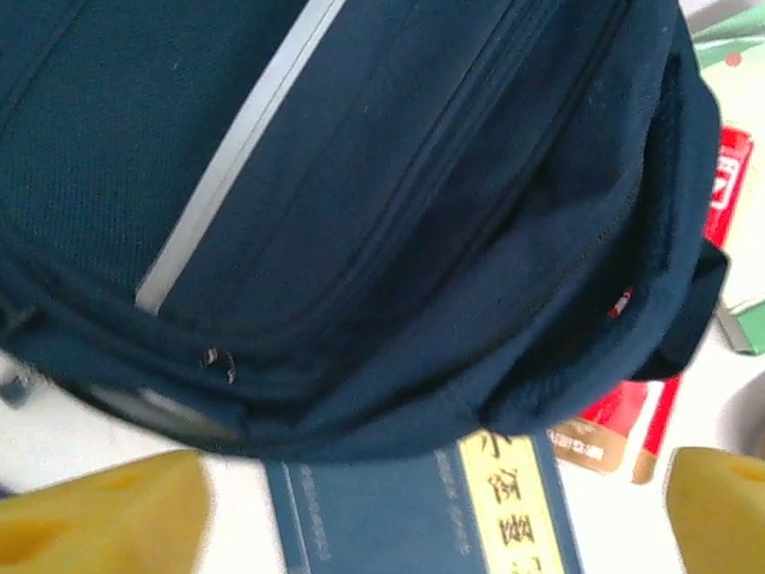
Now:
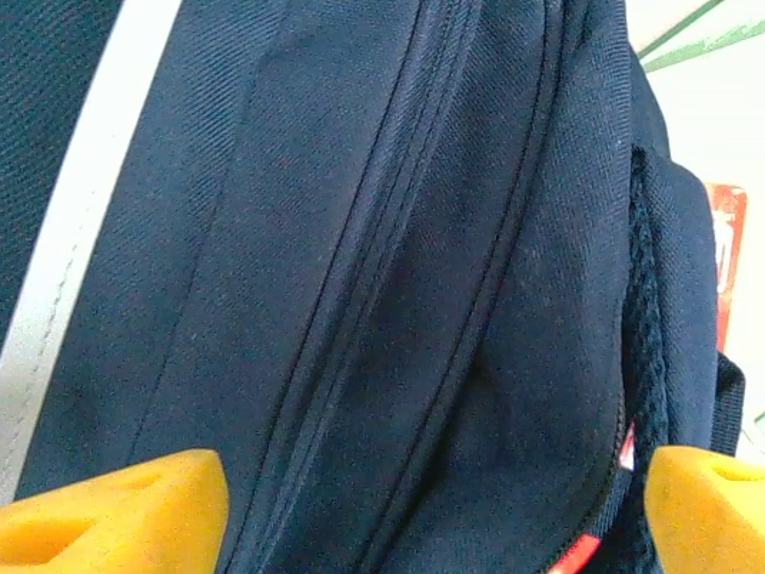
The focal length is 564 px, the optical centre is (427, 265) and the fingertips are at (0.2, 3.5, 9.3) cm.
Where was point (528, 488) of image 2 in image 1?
[571, 210]
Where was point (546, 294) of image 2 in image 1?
[604, 101]
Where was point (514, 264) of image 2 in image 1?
[586, 95]
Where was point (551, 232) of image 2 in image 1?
[613, 69]
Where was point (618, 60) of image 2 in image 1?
out of view
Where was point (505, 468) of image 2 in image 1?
[557, 208]
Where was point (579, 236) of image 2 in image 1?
[631, 70]
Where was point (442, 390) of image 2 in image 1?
[524, 169]
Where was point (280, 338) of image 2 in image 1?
[424, 113]
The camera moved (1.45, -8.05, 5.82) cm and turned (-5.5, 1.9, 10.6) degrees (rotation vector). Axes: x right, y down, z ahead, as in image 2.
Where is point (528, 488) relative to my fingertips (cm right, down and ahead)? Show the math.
Match in image 1: (571, 210)
Lens distortion: small
Without the rotation = (571, 210) rotated by (5.5, -1.9, -10.6) degrees = (536, 131)
Disparity in y = 131 − 488 = -357 px
Pixels from centre = 131 − 265 = -134 px
Depth = (focal length × move down − pixels from centre × move ahead) ÷ disparity = (564 × (-8.05) − (-134) × 5.82) ÷ (-357) = (-4540.2 − (-779.88)) ÷ (-357) = -3760.32 ÷ (-357) = 10.5 cm
Right of the camera = (x − centre x) × depth ÷ focal length = (528 − 427) × 10.5 ÷ 564 = 1.9 cm
Down from the camera = (y − centre y) × depth ÷ focal length = (488 − 265) × 10.5 ÷ 564 = 4.2 cm
From the fingertips = (right, down, depth) − fingertips = (1.9, 4.2, 10.5) − (0.2, 3.5, 9.3) = (1.7, 0.7, 1.2) cm
Would the fingertips close on that exact spot? maybe
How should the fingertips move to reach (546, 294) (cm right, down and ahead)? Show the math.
Match in image 1: (604, 101)
Lens distortion: small
Without the rotation = (604, 101) rotated by (5.5, -1.9, -10.6) degrees = (551, 13)
Disparity in y = 13 − 294 = -281 px
Pixels from centre = 13 − 265 = -252 px
Depth = (focal length × move down − pixels from centre × move ahead) ÷ disparity = (564 × (-8.05) − (-252) × 5.82) ÷ (-281) = (-4540.2 − (-1466.64)) ÷ (-281) = -3073.56 ÷ (-281) = 10.9 cm
Right of the camera = (x − centre x) × depth ÷ focal length = (546 − 427) × 10.9 ÷ 564 = 2.3 cm
Down from the camera = (y − centre y) × depth ÷ focal length = (294 − 265) × 10.9 ÷ 564 = 0.6 cm
From the fingertips = (right, down, depth) − fingertips = (2.3, 0.6, 10.9) − (0.2, 3.5, 9.3) = (2.1, -2.9, 1.6) cm
Would the fingertips close on that exact spot? no
